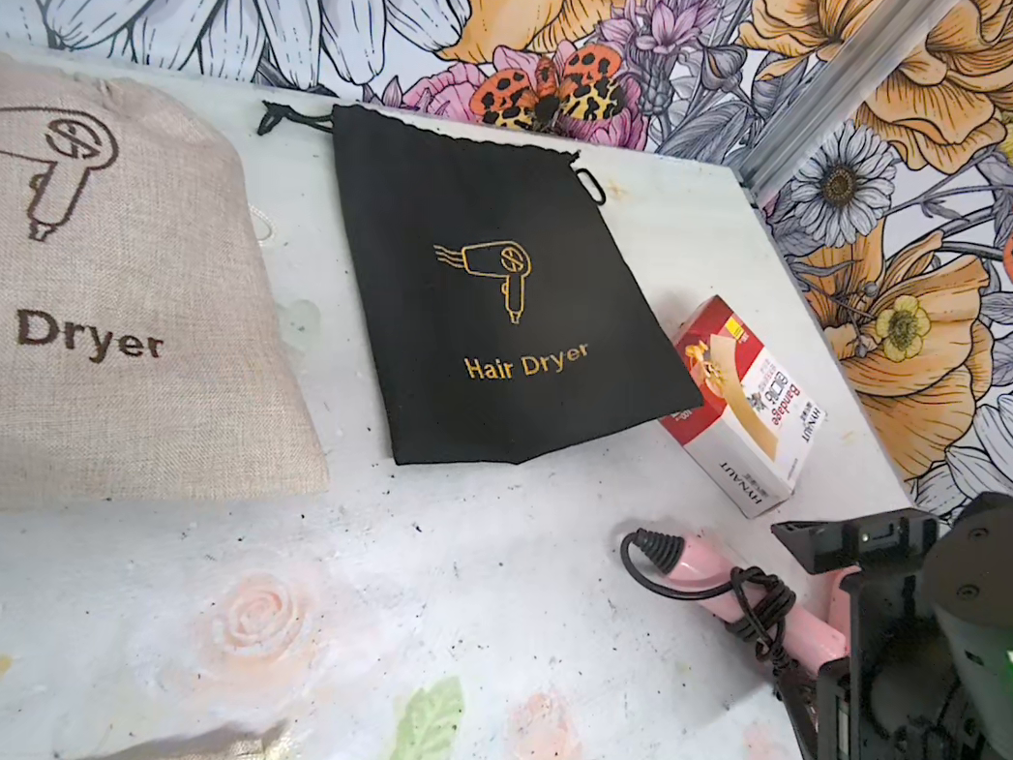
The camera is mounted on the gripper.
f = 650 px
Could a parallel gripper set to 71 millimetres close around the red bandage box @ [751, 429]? No.
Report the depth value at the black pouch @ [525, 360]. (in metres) 0.443
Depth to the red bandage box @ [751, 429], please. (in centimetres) 48.4
